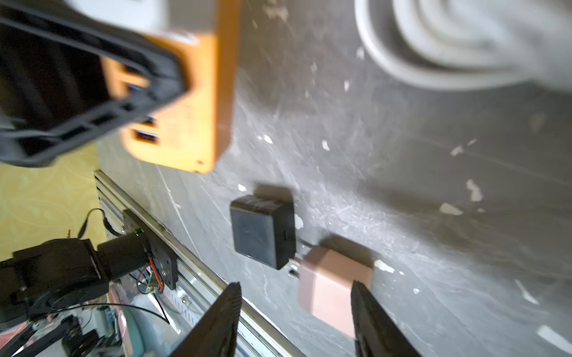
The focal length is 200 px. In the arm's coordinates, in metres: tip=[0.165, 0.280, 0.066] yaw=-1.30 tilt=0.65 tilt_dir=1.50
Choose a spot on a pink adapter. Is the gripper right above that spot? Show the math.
Pink adapter: pixel (331, 287)
Spot straight below the gripper: (343, 234)
Offset right in the image: about 0.004 m
Offset up in the image: about -0.021 m
Image right, in the arm's axes = (cos(yaw), sin(yaw)) = (cos(-1.30), sin(-1.30)) = (0.267, -0.964)
Image up, in the arm's axes = (-sin(yaw), cos(yaw)) = (0.964, 0.267)
Move = offset right * image right + offset up * image up = 0.004 * (0.267, -0.964) + (-0.021) * (0.964, 0.267) = (-0.019, -0.009) m
New position = tip + move = (0.165, 0.280) + (-0.019, -0.009) = (0.146, 0.271) m
Distance to move = sqrt((-0.019)^2 + (-0.009)^2) = 0.021 m
Lined up (within 0.02 m)? 0.021 >= 0.02, so no
